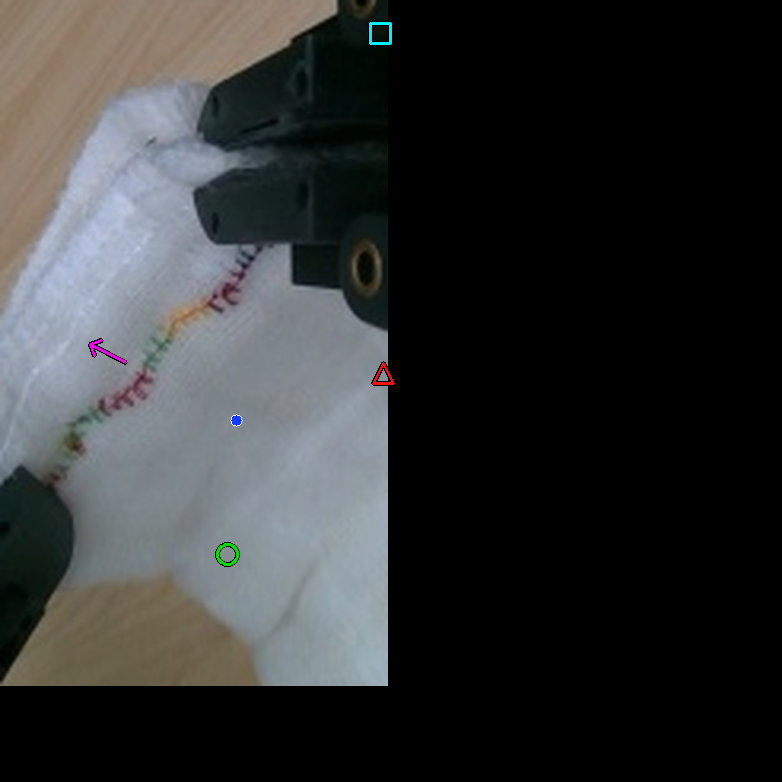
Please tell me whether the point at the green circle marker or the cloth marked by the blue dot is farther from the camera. My answer is the point at the green circle marker.
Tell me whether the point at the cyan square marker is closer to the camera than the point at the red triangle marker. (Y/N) Y
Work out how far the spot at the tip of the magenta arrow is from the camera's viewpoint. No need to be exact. The spot at the tip of the magenta arrow sits about 4 inches away.
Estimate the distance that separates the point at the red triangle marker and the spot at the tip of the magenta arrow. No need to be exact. Roughly 3 inches in a straight line.
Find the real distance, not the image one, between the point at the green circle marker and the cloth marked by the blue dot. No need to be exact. Straight line: 2 inches.
